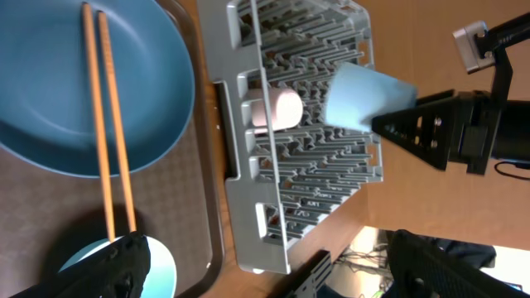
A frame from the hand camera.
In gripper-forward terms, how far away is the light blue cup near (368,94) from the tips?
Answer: Roughly 20.9 cm.
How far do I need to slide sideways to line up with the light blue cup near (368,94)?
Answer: Right: 10.8 cm.
